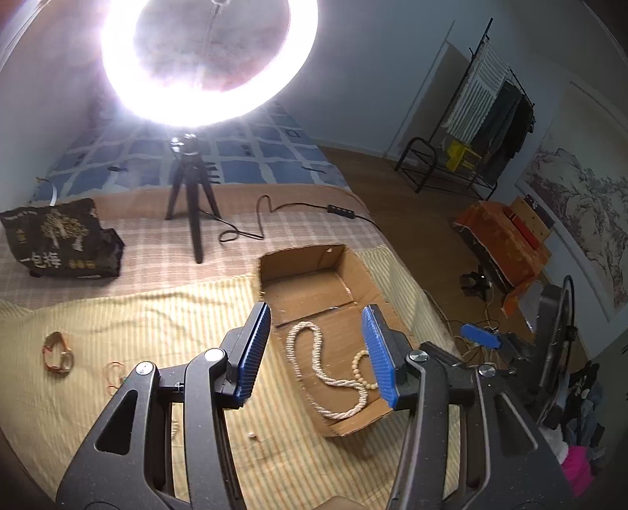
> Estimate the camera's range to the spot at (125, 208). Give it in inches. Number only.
15.0
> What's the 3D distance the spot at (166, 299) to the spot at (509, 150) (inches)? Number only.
105.3
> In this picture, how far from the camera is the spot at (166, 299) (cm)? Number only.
29.9
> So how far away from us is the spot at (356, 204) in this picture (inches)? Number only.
26.0
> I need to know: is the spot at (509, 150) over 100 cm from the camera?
Yes.
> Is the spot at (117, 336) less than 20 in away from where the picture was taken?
Yes.
